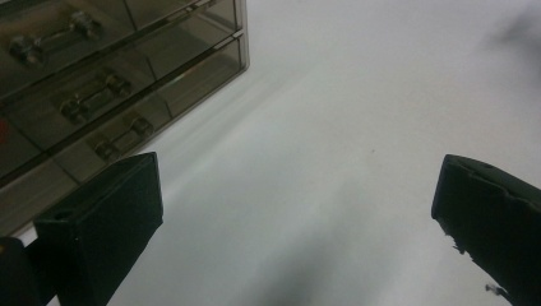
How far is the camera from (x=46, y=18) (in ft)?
0.37

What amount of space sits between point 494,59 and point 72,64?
328 millimetres

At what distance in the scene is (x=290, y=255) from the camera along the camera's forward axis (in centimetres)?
15.4

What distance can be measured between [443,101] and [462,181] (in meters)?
0.18

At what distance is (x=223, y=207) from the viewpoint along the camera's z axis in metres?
0.17

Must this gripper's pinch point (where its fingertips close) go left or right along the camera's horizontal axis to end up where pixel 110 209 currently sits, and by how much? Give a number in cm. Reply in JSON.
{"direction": "left", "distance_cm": 4.7}

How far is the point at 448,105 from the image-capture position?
0.22 meters

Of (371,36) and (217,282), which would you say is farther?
(371,36)

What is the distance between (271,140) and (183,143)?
6.2 centimetres

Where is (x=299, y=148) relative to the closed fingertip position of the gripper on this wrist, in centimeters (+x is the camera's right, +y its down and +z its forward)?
(1.0, -1.1, 8.0)

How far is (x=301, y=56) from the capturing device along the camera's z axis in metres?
0.25

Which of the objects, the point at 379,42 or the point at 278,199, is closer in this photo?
the point at 278,199

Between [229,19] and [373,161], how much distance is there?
139 millimetres

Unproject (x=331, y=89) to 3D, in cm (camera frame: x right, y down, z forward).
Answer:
(4.9, -5.2, 22.6)

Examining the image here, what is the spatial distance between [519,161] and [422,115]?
70 mm

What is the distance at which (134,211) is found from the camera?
0.242 feet

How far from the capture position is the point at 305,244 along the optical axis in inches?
6.20

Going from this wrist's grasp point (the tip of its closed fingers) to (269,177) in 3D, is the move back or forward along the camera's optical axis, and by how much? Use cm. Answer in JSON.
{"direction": "forward", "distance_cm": 6.7}

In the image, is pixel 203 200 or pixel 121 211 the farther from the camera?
pixel 203 200

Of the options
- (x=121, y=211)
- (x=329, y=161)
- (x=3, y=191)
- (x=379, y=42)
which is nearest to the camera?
(x=121, y=211)

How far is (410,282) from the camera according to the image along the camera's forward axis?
0.15 metres

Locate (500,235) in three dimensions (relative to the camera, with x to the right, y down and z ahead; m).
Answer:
(0.055, 0.019, 0.065)

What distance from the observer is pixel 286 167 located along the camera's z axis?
185mm

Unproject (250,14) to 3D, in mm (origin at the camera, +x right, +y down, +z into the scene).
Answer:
(-20, -143, 284)

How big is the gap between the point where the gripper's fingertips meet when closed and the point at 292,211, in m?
0.06

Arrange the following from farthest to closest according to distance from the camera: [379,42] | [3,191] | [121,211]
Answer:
[379,42]
[3,191]
[121,211]

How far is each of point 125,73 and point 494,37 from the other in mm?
333
